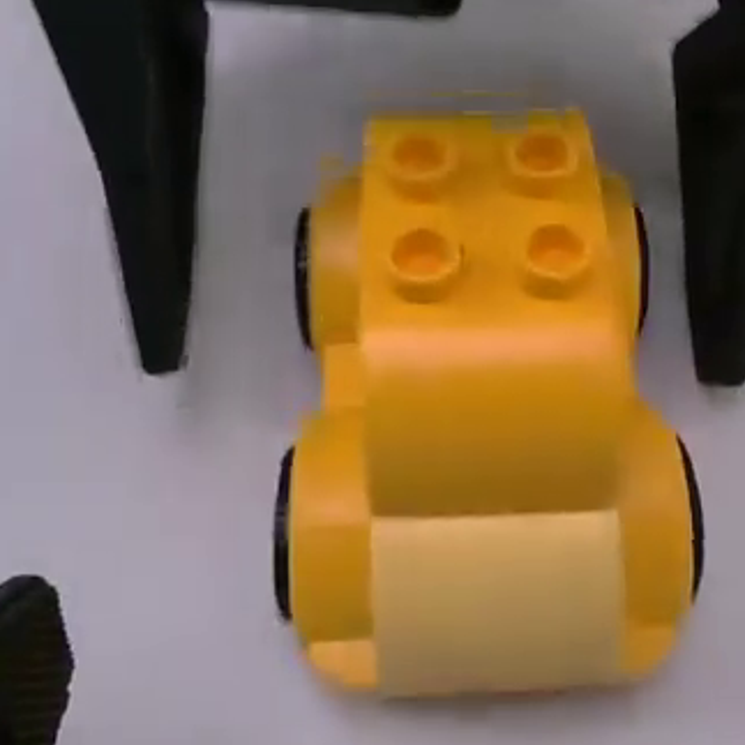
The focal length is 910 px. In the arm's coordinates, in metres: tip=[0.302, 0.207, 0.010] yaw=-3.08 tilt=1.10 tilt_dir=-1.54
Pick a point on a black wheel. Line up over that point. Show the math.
Black wheel: pixel (284, 547)
Where the gripper would land: (486, 693)
Gap right in the picture: about -0.027 m
Gap up in the picture: about 0.016 m
Picture right, in the arm's axes = (cos(yaw), sin(yaw)) = (cos(-3.08), sin(-3.08)) = (-0.998, -0.062)
Picture up, in the arm's axes = (-sin(yaw), cos(yaw)) = (0.062, -0.998)
Move = gap right * picture right + gap up * picture up = -0.027 * (-0.998, -0.062) + 0.016 * (0.062, -0.998) = (0.028, -0.014) m
New position = tip + move = (0.302, 0.207) + (0.028, -0.014) = (0.330, 0.193) m
Length of the move = sqrt(0.028^2 + (-0.014)^2) = 0.031 m
Already lined up (within 0.02 m)? 0.031 >= 0.02, so no
